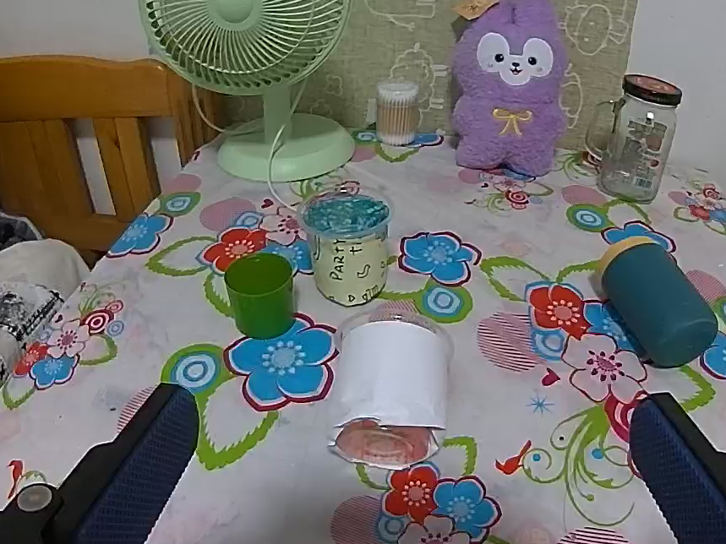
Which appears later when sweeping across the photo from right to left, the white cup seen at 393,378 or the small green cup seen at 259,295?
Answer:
The small green cup
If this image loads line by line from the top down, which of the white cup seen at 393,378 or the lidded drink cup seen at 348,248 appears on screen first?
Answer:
The lidded drink cup
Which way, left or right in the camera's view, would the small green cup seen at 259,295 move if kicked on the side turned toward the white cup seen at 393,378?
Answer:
Left
